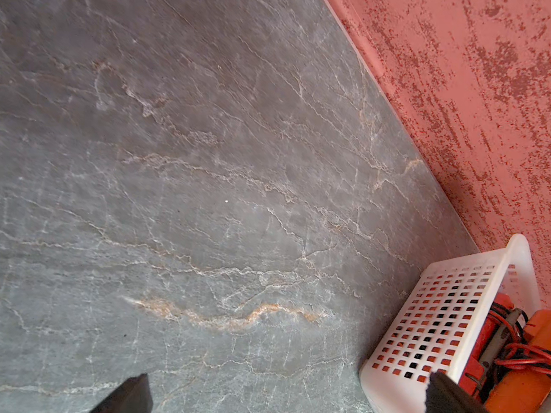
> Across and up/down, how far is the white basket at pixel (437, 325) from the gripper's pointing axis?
It's 15.6 centimeters to the right and 13.0 centimeters down.
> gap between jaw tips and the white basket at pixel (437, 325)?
I estimate 25.7 centimeters.
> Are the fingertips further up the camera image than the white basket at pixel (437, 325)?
No.
